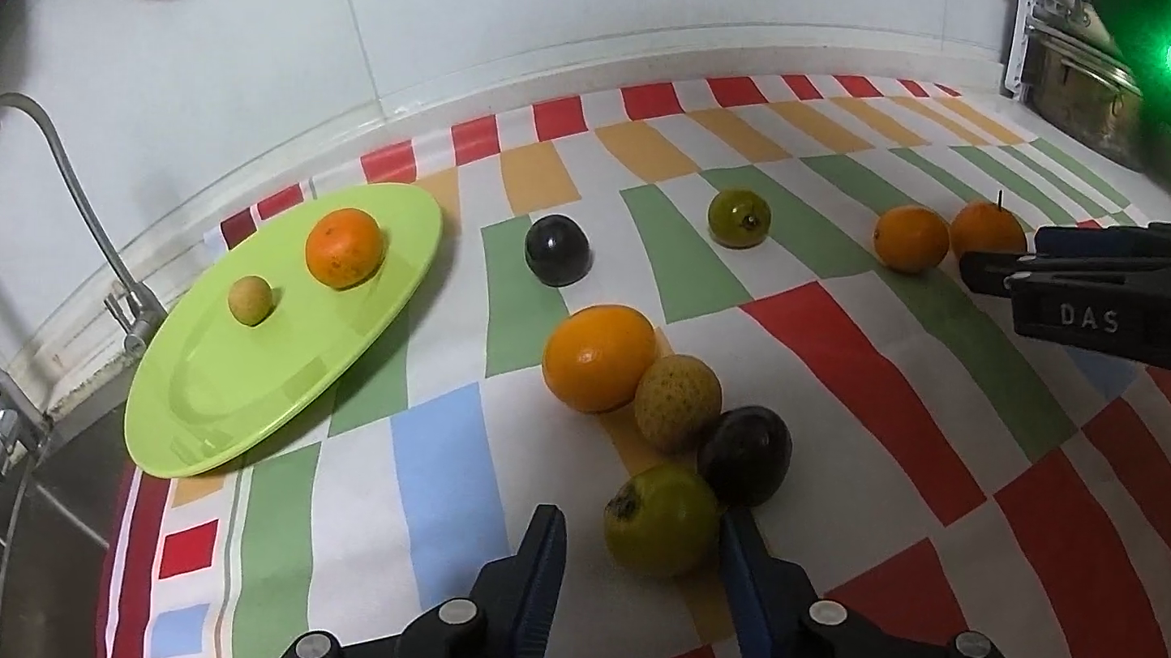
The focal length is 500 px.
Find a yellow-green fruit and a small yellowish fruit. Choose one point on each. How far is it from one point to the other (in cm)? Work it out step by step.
Yellow-green fruit: pixel (660, 520), depth ≈ 11.1 cm
Small yellowish fruit: pixel (250, 299), depth ≈ 20.1 cm
Difference across the image ≈ 22.5 cm
Depth difference = 20.1 - 11.1 = 9.0 cm
Distance = √(difference across the image² + depth difference²) = √(22.5² + 9.0²) = 24.2 cm
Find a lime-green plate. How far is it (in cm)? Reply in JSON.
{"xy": [242, 403], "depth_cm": 17.4}
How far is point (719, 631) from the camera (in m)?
0.113
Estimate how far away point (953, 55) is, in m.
0.396
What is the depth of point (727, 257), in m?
0.210
